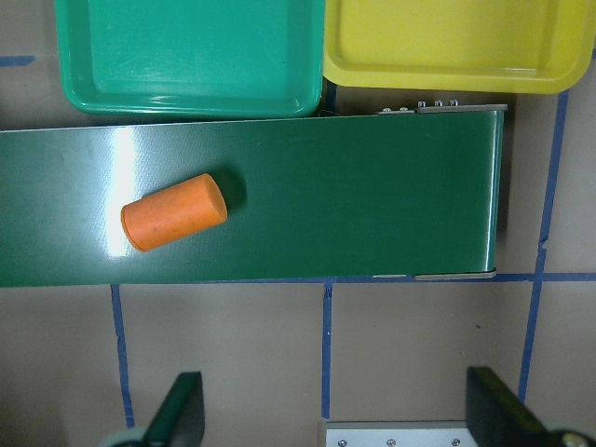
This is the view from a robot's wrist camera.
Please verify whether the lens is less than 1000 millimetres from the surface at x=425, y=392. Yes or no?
Yes
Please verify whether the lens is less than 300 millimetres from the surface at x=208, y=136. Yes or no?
No
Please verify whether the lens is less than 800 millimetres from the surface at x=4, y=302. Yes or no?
Yes
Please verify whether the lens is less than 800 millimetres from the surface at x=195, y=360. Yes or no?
Yes
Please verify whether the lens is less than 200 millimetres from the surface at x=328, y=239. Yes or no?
No
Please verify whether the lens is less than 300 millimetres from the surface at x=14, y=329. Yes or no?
No
